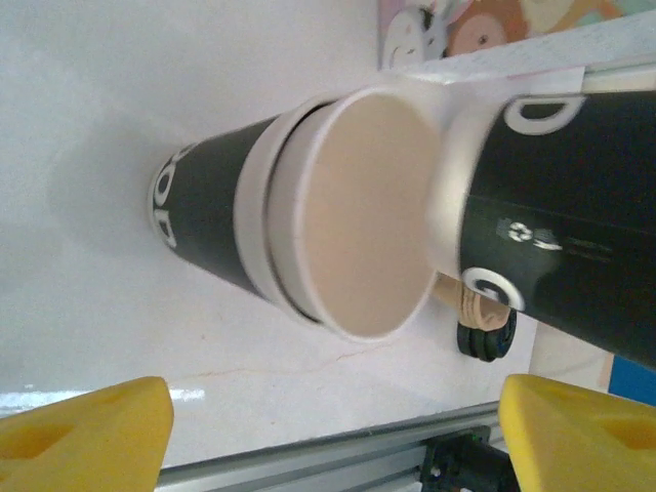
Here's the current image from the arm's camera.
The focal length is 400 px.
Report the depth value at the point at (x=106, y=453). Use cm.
6.9 centimetres
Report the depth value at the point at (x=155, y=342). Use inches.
8.4 inches
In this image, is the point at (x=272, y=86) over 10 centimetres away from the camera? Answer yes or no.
Yes
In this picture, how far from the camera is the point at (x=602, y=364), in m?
0.725 metres
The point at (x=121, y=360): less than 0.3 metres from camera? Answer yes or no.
Yes
